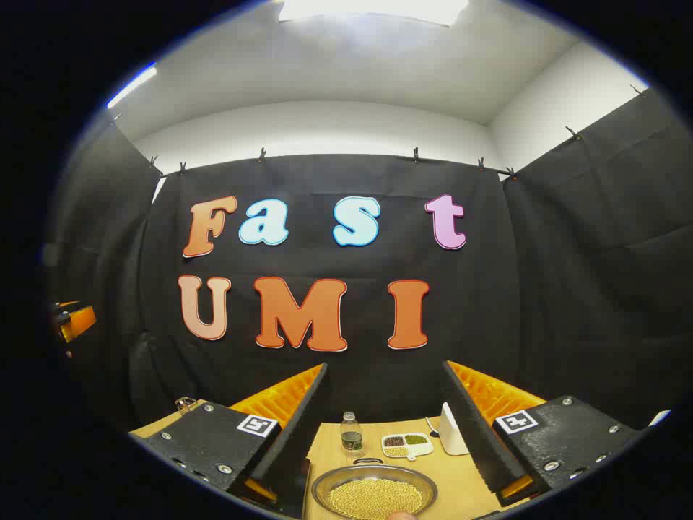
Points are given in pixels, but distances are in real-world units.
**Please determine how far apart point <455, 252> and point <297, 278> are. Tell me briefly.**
About 67.8 cm apart.

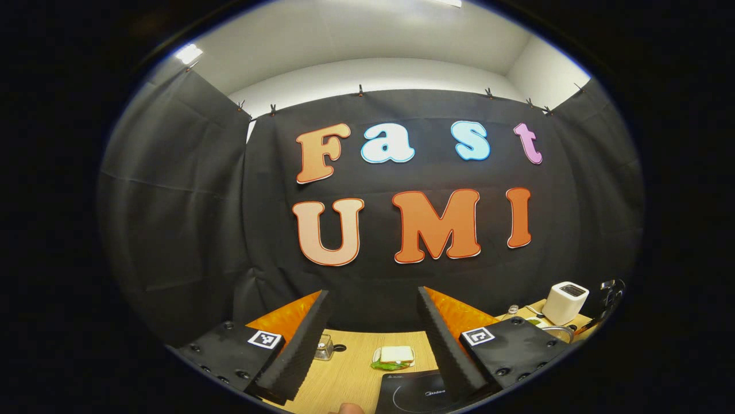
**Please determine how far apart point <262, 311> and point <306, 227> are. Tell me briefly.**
About 54.0 cm apart.

